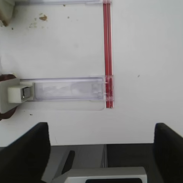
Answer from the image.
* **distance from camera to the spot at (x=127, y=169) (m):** 0.282
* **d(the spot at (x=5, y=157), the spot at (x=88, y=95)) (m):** 0.202
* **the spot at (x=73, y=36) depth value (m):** 0.268
